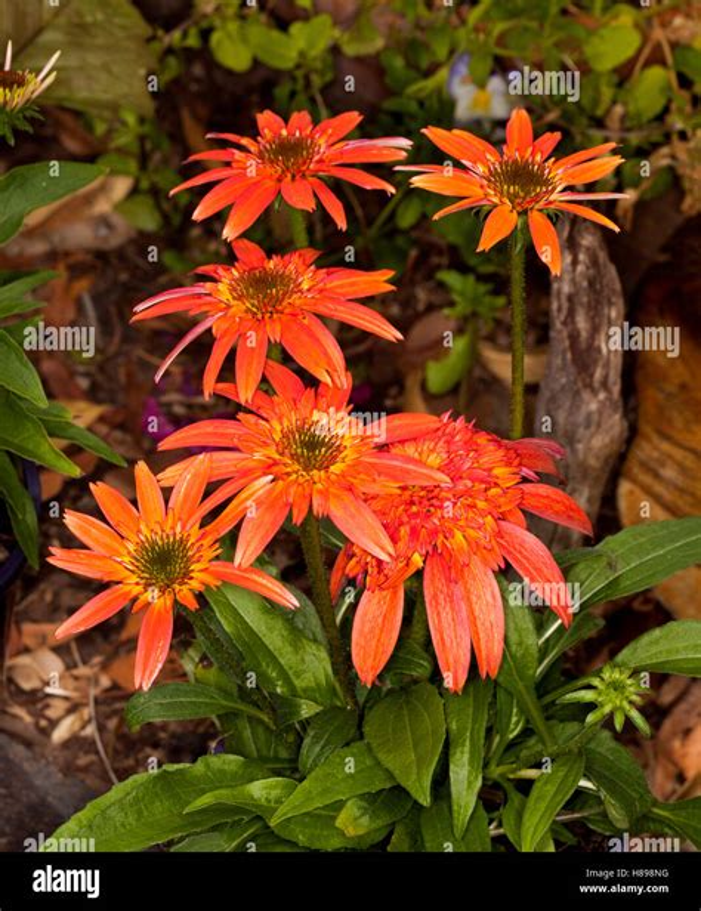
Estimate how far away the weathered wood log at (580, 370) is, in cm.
93.7
